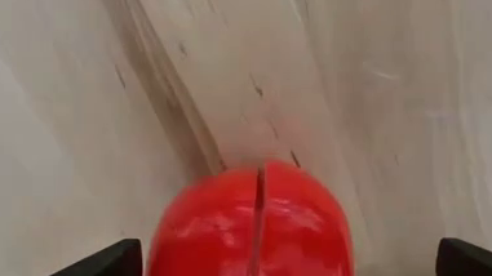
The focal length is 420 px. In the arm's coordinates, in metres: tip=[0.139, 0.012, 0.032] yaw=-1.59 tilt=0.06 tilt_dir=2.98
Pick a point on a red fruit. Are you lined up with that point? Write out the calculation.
Red fruit: at (249, 258)
Spot straight below the gripper: (296, 255)
Gap right in the picture: about -0.012 m
Gap up in the picture: about 0.002 m
Picture right, in the arm's axes = (cos(yaw), sin(yaw)) = (cos(-1.59), sin(-1.59)) = (-0.019, -1.000)
Picture up, in the arm's axes = (-sin(yaw), cos(yaw)) = (1.000, -0.019)
Move = gap right * picture right + gap up * picture up = -0.012 * (-0.019, -1.000) + 0.002 * (1.000, -0.019) = (0.002, 0.012) m
Target = tip + move = (0.139, 0.012) + (0.002, 0.012) = (0.141, 0.024) m
Length of the move = sqrt(0.002^2 + 0.012^2) = 0.012 m
Lined up (within 0.02 m)? 0.012 < 0.02, so yes
